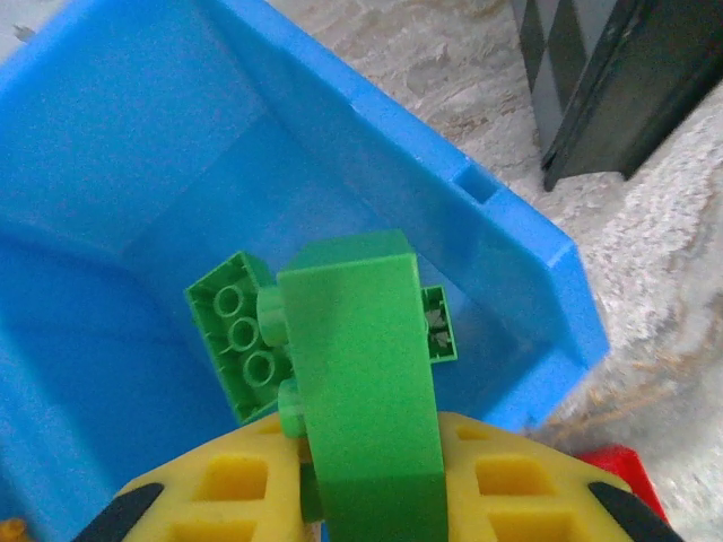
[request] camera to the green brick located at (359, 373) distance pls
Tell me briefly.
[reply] Approximately 6.3 cm.
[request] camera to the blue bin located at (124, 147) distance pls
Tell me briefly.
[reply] Approximately 22.2 cm.
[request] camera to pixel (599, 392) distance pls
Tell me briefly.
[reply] Approximately 21.0 cm.
